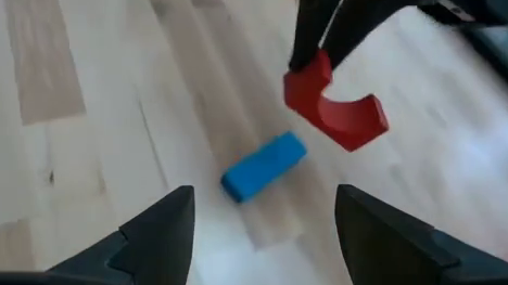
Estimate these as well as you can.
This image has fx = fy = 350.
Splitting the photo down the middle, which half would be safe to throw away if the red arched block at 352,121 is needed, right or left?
left
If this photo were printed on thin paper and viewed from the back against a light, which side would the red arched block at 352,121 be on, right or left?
left
